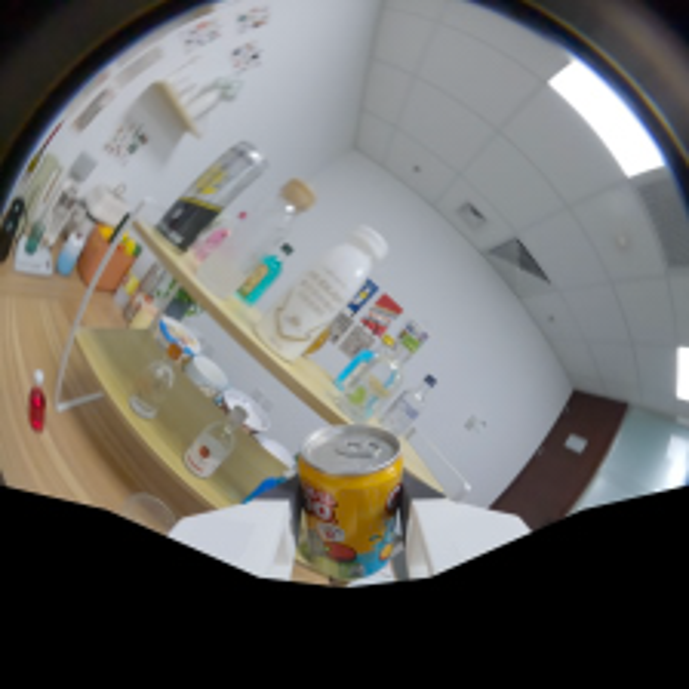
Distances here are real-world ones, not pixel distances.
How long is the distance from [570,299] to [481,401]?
48.17 inches

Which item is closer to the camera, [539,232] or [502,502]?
[539,232]

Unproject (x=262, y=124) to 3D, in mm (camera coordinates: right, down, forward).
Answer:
(-437, -1189, 1004)

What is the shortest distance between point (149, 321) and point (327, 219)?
1.788 metres

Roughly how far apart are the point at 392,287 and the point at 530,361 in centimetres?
160.2

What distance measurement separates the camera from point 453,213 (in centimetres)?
196.3

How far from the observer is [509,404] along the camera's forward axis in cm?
220.8

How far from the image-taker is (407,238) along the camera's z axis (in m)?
2.083

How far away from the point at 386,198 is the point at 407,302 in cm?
94.7

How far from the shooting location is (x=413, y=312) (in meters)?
2.105

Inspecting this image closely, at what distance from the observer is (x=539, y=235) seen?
1.374m

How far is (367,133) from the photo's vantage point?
172.6cm

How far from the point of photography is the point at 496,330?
7.114 feet

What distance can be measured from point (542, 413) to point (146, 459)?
10.449ft

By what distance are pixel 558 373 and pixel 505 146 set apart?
240.6cm

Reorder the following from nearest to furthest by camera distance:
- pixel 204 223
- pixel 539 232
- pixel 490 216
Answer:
1. pixel 204 223
2. pixel 539 232
3. pixel 490 216

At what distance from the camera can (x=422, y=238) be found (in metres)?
2.093

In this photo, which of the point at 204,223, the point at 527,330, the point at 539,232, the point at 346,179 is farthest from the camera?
the point at 527,330

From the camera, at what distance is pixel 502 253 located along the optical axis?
6.146 ft

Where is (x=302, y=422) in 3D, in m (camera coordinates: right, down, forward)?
(-0.335, 0.616, 2.085)

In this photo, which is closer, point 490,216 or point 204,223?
point 204,223

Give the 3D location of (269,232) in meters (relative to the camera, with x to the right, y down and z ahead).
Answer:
(-0.074, -0.112, 0.239)

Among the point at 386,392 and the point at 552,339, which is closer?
the point at 386,392
